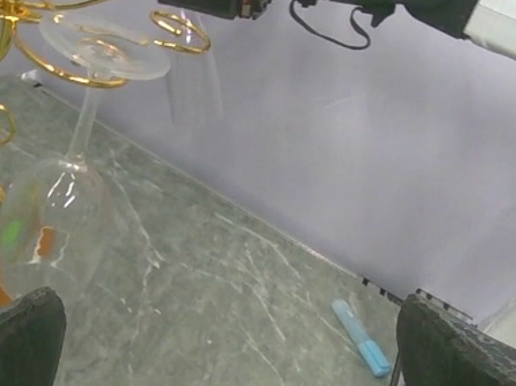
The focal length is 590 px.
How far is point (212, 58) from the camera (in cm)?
83.1
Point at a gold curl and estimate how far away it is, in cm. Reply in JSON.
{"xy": [172, 23], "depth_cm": 39.8}
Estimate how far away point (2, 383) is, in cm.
11.2
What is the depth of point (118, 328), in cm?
61.1
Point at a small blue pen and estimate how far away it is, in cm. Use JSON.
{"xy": [374, 358], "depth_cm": 71.6}
